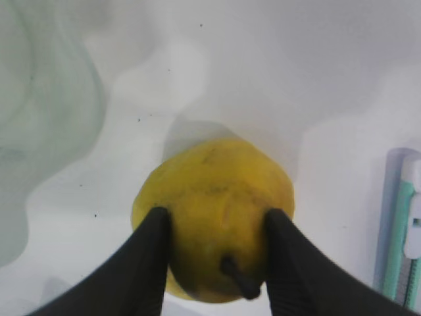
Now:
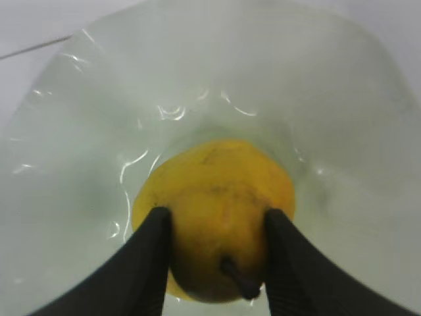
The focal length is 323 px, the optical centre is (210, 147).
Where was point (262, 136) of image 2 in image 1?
out of view
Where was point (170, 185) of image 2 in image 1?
moved
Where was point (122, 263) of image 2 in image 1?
on the gripper
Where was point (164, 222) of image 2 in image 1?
on the gripper
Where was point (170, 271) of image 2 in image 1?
on the gripper
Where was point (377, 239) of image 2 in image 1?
[117, 35]
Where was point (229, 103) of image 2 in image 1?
out of view
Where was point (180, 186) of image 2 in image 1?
moved
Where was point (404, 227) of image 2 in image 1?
[139, 11]
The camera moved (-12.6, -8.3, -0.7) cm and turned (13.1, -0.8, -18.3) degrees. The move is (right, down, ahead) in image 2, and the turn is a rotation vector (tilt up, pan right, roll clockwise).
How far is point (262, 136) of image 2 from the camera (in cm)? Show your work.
Same point in image 1: out of view, so can't triangulate
Depth ≈ 19.9 cm
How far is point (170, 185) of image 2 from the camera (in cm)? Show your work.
Same point in image 1: it moved, so can't triangulate
Depth ≈ 12.1 cm
